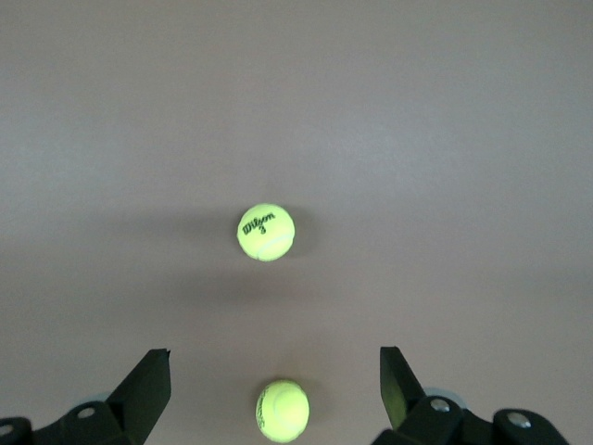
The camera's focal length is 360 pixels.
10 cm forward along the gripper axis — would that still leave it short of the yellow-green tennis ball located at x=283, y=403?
Yes
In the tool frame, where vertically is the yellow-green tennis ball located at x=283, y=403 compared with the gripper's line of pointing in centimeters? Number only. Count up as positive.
-19.0
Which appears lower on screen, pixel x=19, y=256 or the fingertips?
The fingertips
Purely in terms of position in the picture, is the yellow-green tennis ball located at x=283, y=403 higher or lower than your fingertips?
Lower
